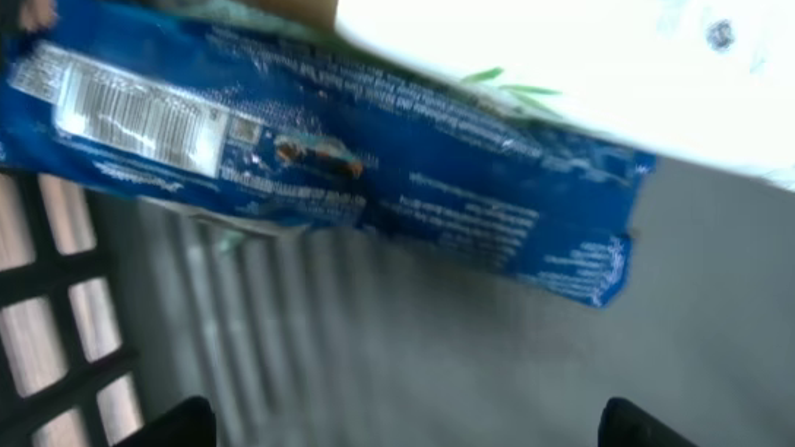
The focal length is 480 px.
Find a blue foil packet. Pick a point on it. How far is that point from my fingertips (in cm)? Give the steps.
Where the fingertips would meet: pixel (396, 425), depth ≈ 9.5 cm
Blue foil packet: pixel (231, 121), depth ≈ 11.4 cm
Forward = object depth − fingertip depth = 11.4 − 9.5 = 1.9 cm
Right of the fingertips ≈ -4.0 cm
Down from the fingertips ≈ -6.6 cm
Distance = √(forward² + right² + down²) = √(1.9² + (-4.0)² + (-6.6)²) = 7.9 cm
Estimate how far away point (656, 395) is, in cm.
17.3
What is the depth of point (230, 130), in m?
0.115
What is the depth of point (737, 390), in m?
0.171
